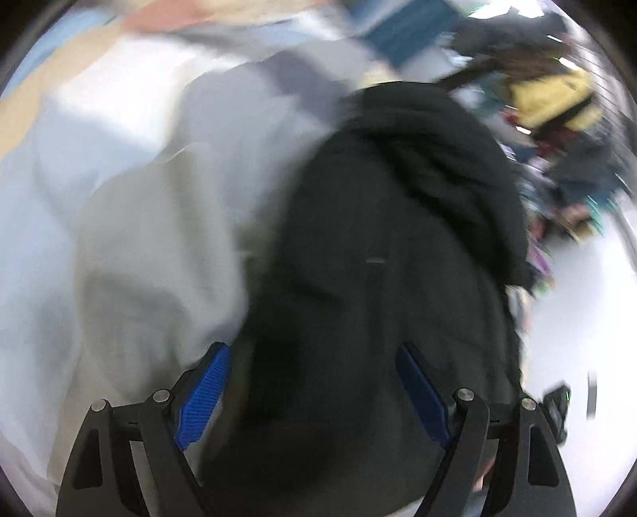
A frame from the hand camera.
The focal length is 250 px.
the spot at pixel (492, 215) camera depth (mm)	264
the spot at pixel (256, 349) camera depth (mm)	131
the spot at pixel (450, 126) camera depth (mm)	213
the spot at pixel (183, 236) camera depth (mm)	118
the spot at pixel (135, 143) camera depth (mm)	114
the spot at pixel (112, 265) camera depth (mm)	95
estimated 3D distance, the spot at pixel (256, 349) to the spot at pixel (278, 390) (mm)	26
